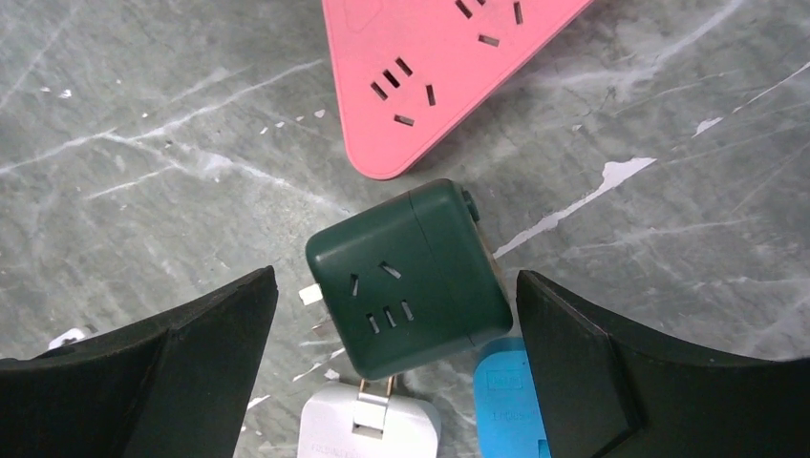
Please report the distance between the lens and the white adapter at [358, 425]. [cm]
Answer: 19.2 centimeters
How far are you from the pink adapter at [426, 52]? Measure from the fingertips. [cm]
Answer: 8.3 centimeters
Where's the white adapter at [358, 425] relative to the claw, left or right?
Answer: left
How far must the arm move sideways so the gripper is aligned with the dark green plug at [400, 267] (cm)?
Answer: 0.2 centimeters to the right
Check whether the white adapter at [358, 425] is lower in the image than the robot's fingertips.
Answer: yes
